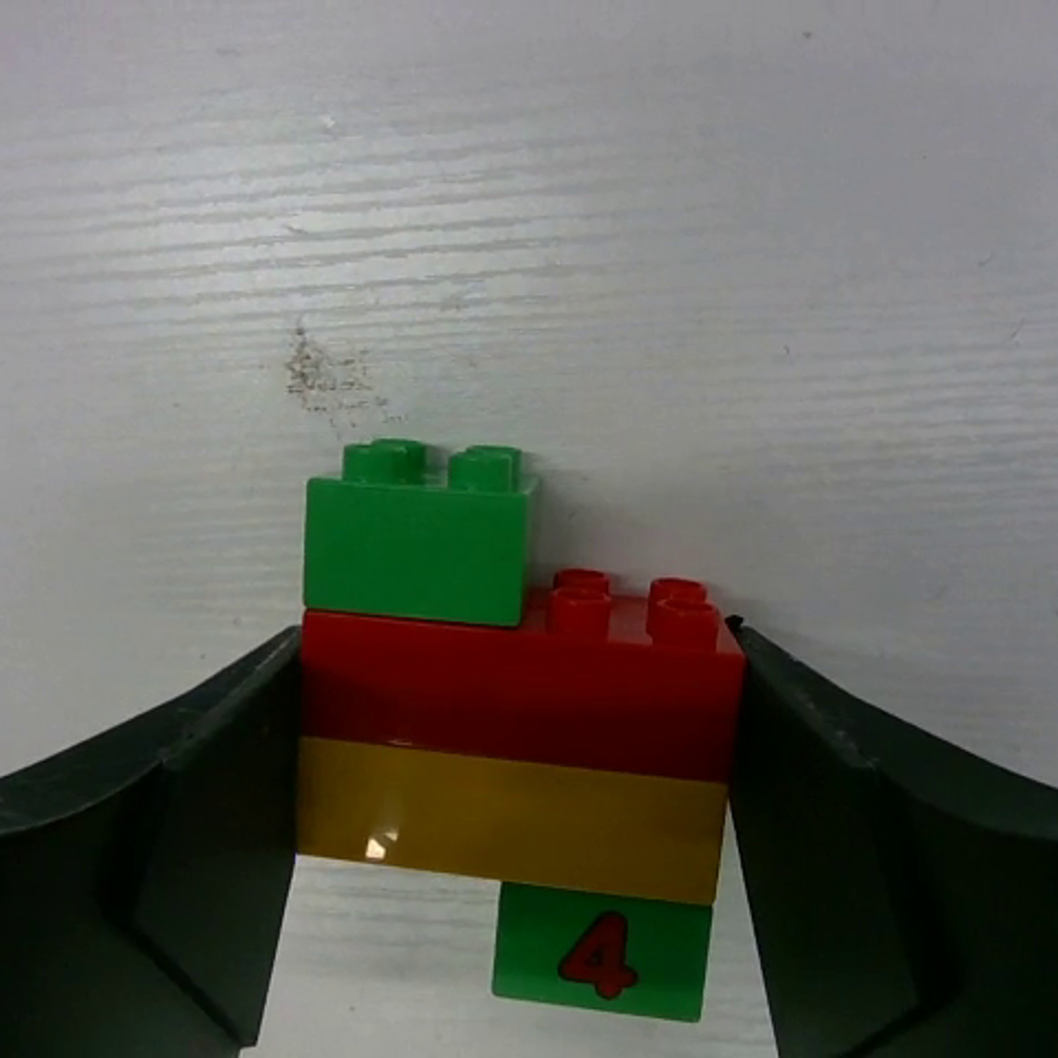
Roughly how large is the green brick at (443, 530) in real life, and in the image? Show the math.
Physical span ≈ 3.2 cm
Edge pixels: (306, 520), (531, 538)
Apparent span = √((531 - 306)² + (538 - 520)²) = 226 px
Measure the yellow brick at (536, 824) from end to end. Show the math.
Physical span ≈ 6.1 cm
Edge pixels: (298, 797), (719, 845)
Apparent span = √((719 - 298)² + (845 - 797)²) = 424 px
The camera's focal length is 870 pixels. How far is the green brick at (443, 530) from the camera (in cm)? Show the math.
Depth = focal length · physical span / apparent span = 870 · 3.2 / 226 = 12.3 cm
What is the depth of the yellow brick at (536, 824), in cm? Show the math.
Depth = focal length · physical span / apparent span = 870 · 6.1 / 424 = 12.5 cm
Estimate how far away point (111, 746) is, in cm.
9.3
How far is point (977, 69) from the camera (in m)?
0.133
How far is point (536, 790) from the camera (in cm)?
12.4
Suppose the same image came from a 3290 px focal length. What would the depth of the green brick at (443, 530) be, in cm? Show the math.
Depth = focal length · physical span / apparent span = 3290 · 3.2 / 226 = 46.6 cm
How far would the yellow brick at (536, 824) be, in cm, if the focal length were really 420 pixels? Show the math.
Depth = focal length · physical span / apparent span = 420 · 6.1 / 424 = 6.0 cm
